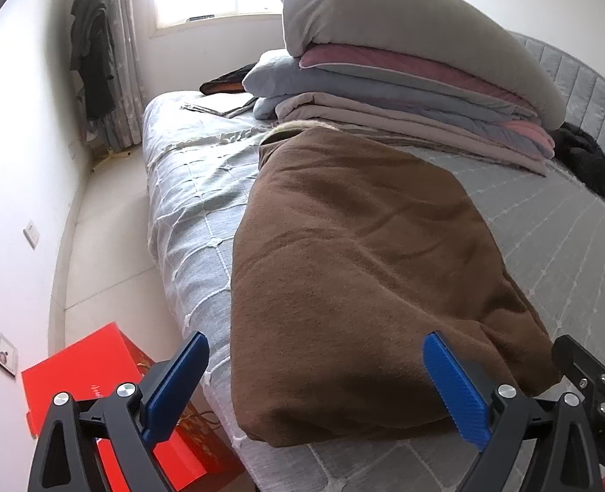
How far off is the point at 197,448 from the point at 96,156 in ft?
7.360

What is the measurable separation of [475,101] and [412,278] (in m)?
0.657

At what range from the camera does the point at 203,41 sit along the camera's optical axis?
160.5 cm

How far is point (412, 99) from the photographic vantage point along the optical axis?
0.567 m

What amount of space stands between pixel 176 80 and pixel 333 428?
240.1 cm

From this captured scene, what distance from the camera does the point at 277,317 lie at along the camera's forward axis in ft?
0.521

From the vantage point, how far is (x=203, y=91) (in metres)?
0.996

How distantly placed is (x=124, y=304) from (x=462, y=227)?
965 mm

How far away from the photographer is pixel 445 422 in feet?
0.576

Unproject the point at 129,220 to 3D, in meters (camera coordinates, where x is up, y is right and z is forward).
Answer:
(0.128, -0.818, 1.080)

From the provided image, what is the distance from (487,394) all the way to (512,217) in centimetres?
53.6

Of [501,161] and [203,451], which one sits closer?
[203,451]

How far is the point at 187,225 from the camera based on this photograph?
0.359 metres

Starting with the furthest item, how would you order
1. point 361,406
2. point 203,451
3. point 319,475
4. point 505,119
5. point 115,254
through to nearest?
point 115,254 > point 505,119 > point 203,451 > point 319,475 > point 361,406

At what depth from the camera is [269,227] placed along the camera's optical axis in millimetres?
217

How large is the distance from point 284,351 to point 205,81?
7.806 feet

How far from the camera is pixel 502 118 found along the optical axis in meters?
0.559

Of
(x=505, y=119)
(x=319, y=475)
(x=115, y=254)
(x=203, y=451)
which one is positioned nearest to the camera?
(x=319, y=475)

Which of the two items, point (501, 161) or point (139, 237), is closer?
point (501, 161)

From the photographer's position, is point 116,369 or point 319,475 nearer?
point 319,475

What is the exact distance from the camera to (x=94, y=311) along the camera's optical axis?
2.404 ft

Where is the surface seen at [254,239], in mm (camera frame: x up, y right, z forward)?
(5, -39, 214)

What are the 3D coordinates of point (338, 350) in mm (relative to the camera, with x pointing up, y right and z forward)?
(-56, 19, 135)
